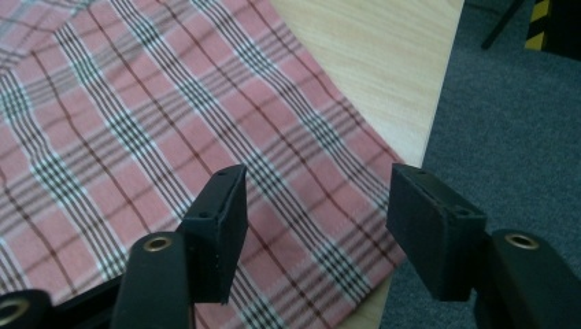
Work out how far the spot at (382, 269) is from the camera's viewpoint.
Looks like 111 mm.

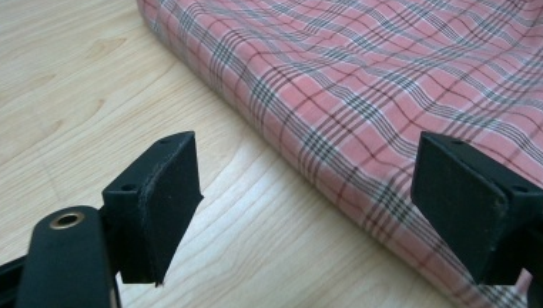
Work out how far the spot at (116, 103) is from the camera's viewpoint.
Looks like 242 mm.

